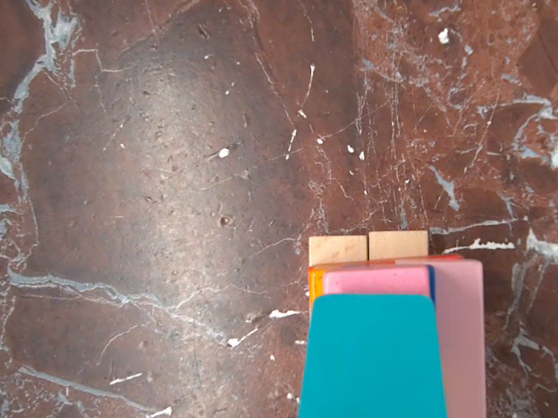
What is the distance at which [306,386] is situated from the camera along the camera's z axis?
8.9 centimetres

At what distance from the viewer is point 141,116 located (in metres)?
0.21

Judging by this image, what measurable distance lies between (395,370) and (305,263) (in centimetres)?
10.2

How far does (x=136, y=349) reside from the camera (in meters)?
0.21

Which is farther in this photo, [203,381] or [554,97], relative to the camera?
[203,381]

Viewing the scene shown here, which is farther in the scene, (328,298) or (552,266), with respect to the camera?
(552,266)

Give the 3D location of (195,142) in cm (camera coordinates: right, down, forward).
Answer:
(-3.6, -2.9, 20.5)

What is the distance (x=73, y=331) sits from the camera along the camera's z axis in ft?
0.70

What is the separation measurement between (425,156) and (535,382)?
105 mm

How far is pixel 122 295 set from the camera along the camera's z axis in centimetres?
20.9

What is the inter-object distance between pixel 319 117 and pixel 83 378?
155 mm

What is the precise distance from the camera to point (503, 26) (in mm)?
170

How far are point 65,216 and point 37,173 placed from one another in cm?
2.4

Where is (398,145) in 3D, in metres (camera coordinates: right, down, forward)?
(0.055, -0.027, 0.180)

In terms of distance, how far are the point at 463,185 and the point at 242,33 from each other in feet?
0.41

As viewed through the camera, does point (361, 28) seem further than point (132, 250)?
No

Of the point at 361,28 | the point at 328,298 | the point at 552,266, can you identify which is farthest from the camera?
the point at 361,28

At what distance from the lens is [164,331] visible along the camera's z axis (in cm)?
20.3

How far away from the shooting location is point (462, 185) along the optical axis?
172 mm

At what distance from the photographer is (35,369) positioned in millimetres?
218

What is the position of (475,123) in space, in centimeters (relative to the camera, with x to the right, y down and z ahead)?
(8.9, -3.7, 17.2)

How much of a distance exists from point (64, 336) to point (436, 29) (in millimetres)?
217

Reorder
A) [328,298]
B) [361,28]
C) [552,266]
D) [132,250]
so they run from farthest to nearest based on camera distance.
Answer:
1. [132,250]
2. [361,28]
3. [552,266]
4. [328,298]
